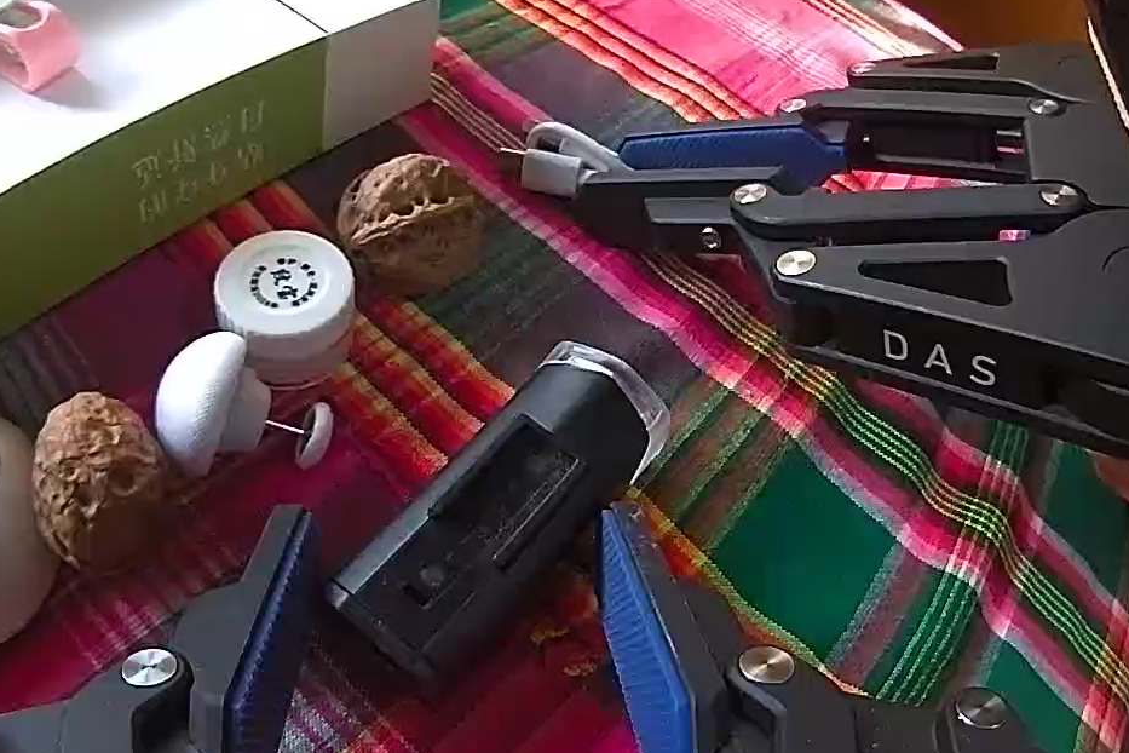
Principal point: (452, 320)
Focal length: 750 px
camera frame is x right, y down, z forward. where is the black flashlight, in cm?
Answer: (0.8, 2.5, 11.6)
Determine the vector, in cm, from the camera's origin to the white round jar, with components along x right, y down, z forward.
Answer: (-3.1, -0.5, 13.4)
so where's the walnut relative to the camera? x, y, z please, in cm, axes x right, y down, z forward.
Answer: (-5.4, 2.2, 10.1)
